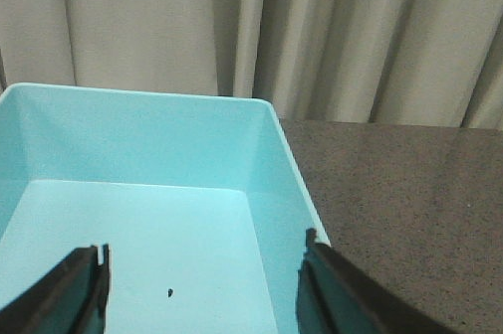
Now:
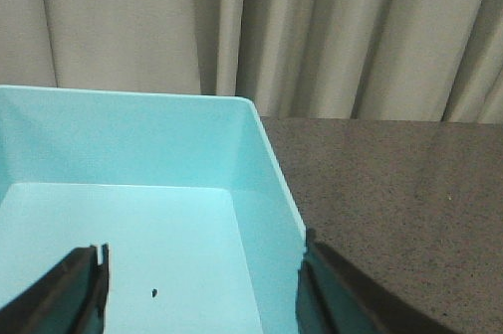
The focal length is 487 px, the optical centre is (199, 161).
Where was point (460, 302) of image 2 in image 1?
[479, 312]
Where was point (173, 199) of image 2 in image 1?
[189, 199]
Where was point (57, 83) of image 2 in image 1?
[75, 82]
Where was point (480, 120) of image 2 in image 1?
[500, 127]
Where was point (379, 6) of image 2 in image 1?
[401, 10]
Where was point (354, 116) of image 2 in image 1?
[372, 120]
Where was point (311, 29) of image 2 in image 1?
[330, 31]
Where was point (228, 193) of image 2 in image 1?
[244, 194]
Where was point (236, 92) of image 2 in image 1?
[253, 94]
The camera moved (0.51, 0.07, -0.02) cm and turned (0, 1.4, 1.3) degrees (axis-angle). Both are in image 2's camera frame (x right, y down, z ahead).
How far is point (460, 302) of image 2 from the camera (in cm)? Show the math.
Same point in image 1: (479, 312)
Lens distortion: small
With the camera's turn undone = (479, 312) rotated by (0, -1.4, -1.3) degrees = (467, 304)
Shift in x = 467 − 460 = 7 px, too small to triangulate
Estimated depth ≈ 39.6 cm
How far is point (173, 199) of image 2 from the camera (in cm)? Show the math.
Same point in image 1: (189, 199)
Lens distortion: small
With the camera's turn undone = (189, 199) rotated by (0, -1.4, -1.3) degrees = (178, 199)
Shift in x = 178 − 173 = 5 px, too small to triangulate
Estimated depth ≈ 48.0 cm
